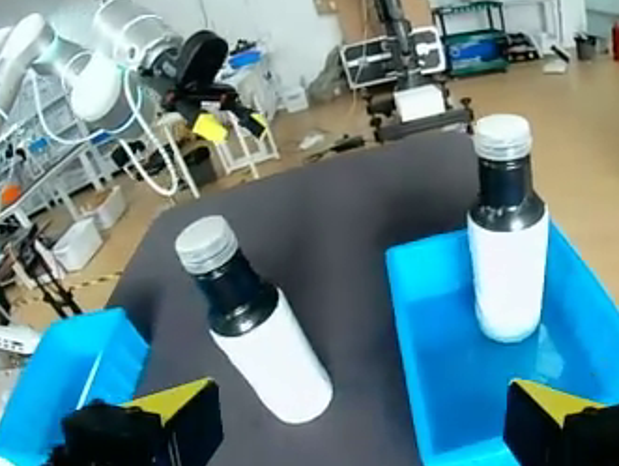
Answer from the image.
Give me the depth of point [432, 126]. 240.7 centimetres
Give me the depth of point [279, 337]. 28.4 centimetres
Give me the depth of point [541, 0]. 333.5 centimetres
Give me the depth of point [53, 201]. 463.2 centimetres
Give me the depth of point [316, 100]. 403.3 centimetres
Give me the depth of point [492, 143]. 23.4 centimetres
